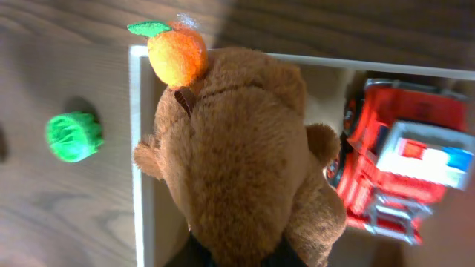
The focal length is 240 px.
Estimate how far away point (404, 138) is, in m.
0.124
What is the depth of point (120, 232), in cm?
29.9
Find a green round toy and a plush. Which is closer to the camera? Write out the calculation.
Green round toy: pixel (75, 140), depth ≈ 24.1 cm
Plush: pixel (238, 158), depth ≈ 7.2 cm
Compare the depths: 7.2 < 24.1
Closer: plush
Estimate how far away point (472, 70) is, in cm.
16.3
